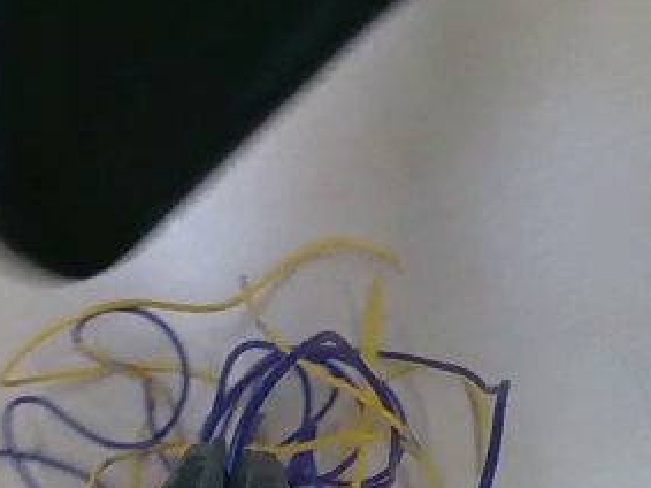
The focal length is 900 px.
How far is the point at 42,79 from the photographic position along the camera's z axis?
0.051 metres

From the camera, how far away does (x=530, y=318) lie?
0.251 metres

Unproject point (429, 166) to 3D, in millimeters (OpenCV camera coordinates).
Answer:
(29, -21, 262)

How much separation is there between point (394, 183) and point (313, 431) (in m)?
0.074

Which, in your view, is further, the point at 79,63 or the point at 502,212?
the point at 502,212

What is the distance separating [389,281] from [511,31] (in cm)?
8.0

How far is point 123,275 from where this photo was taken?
25.9cm

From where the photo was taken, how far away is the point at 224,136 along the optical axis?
0.204 ft

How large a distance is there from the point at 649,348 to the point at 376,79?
4.22 inches

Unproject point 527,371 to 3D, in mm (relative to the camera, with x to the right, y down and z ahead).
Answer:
(55, 35, 248)

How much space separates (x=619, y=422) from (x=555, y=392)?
19mm

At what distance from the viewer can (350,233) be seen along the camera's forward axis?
0.848 feet

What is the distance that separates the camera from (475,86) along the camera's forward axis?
0.872 ft

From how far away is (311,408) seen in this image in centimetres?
24.7

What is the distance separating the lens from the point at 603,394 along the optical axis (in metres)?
0.246

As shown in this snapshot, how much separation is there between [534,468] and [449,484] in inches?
0.92

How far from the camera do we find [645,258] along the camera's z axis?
9.98 inches

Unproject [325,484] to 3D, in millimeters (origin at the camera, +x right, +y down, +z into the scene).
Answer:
(0, 66, 242)

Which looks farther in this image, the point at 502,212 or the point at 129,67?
the point at 502,212

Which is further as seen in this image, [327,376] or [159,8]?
[327,376]
